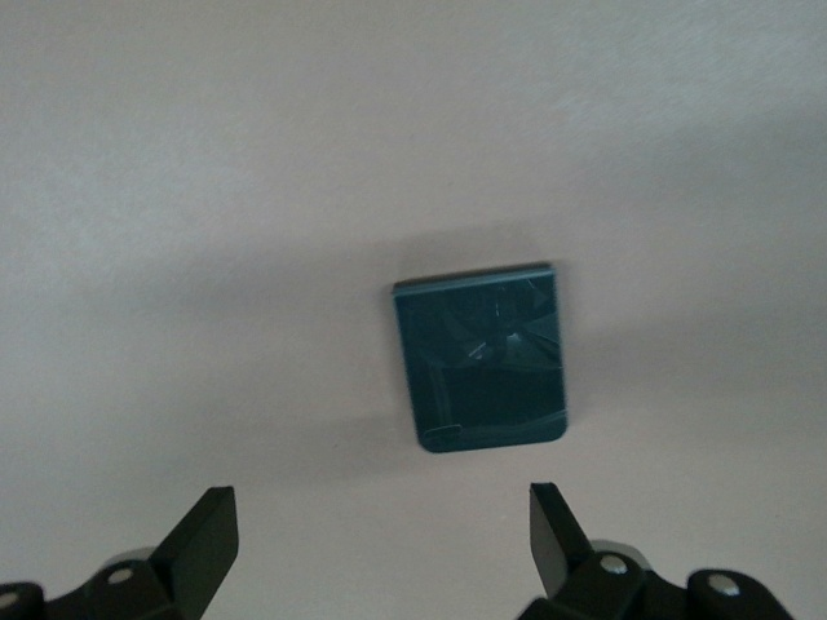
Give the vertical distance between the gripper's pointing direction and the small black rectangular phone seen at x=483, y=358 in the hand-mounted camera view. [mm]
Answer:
32 mm up
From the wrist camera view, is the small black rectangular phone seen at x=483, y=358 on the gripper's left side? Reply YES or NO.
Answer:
NO
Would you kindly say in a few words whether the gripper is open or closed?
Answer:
The gripper is open.
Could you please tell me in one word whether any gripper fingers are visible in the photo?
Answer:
Yes
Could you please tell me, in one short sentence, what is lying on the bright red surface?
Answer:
The surface is actually a pale grey, and a dark, glossy, squarish object is lying on it.
